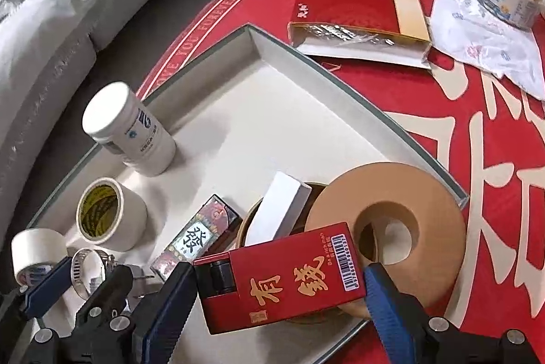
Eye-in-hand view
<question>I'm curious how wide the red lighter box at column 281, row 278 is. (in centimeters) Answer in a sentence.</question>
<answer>The real-world width of the red lighter box at column 281, row 278 is close to 3.2 cm.</answer>
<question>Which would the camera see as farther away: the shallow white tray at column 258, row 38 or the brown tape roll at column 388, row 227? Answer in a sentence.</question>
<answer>Depth comparison of the shallow white tray at column 258, row 38 and the brown tape roll at column 388, row 227: the farther is the shallow white tray.</answer>
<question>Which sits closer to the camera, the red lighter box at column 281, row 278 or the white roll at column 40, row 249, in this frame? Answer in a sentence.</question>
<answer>Depth-wise, of the red lighter box at column 281, row 278 and the white roll at column 40, row 249, the nearer is the red lighter box.</answer>
